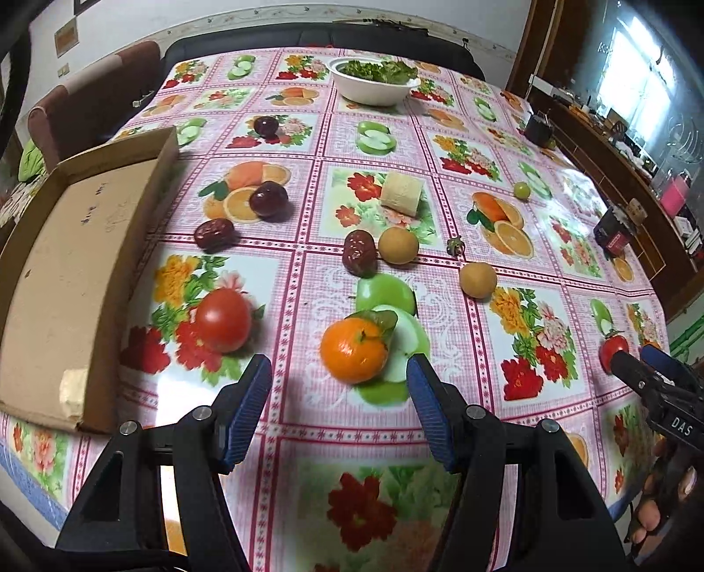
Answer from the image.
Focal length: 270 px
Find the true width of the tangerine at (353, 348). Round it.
approximately 0.03 meters

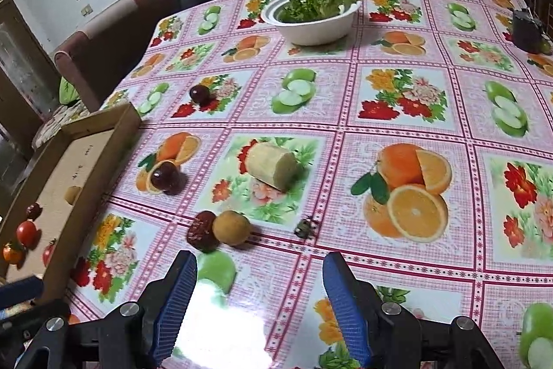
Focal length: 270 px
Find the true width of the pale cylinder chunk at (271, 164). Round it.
approximately 0.03 meters

